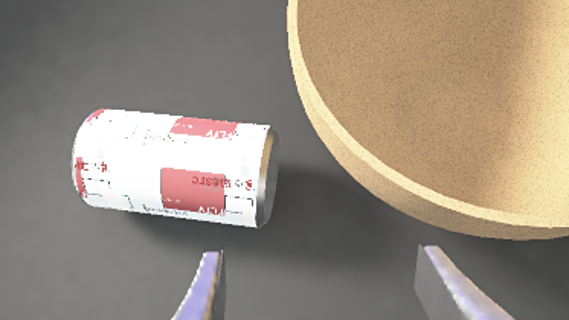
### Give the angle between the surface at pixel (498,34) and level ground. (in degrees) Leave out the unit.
37

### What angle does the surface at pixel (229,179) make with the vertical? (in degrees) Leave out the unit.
63

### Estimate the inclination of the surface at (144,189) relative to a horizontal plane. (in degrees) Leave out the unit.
51

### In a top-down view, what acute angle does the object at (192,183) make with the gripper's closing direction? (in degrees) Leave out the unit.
10

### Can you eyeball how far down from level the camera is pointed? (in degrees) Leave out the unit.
67

